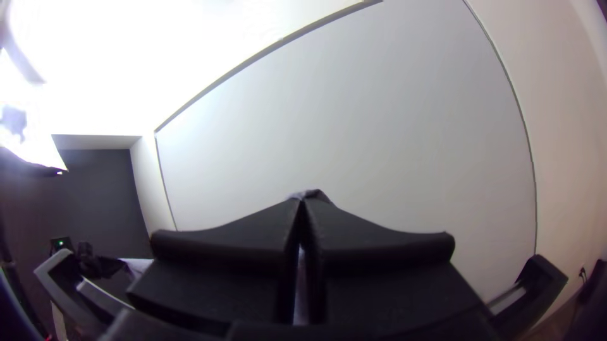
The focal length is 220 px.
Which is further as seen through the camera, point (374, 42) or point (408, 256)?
point (374, 42)

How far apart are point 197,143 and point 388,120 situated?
873 millimetres

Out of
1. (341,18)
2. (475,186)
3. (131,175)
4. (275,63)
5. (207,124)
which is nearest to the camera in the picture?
(475,186)

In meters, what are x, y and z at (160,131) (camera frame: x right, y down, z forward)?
(-0.891, -0.081, 1.133)

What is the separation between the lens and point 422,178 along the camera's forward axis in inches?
24.71

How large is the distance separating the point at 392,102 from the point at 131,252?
1.90 metres

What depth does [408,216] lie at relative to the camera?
0.64 meters

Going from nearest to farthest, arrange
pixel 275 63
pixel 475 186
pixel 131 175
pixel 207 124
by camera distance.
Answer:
pixel 475 186 → pixel 275 63 → pixel 207 124 → pixel 131 175

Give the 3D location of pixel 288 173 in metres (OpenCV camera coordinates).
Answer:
(-0.060, 0.107, 0.811)

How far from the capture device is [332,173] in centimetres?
74.6

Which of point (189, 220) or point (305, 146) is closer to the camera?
point (305, 146)

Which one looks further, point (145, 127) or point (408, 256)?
point (145, 127)

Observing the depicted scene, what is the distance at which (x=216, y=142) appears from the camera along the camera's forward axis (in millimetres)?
946

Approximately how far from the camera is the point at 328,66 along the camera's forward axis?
29.57 inches

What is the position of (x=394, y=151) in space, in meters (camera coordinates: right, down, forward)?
(0.295, 0.023, 0.665)

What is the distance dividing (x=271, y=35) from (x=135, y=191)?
1.50 meters

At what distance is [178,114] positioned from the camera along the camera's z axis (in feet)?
3.47

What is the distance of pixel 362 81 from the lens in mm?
706

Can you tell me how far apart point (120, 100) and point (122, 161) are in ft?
1.69

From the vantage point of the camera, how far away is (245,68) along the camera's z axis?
2.915ft

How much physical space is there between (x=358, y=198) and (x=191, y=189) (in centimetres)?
83.7

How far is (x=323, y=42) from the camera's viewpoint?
75.8 cm

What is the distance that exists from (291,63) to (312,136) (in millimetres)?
301
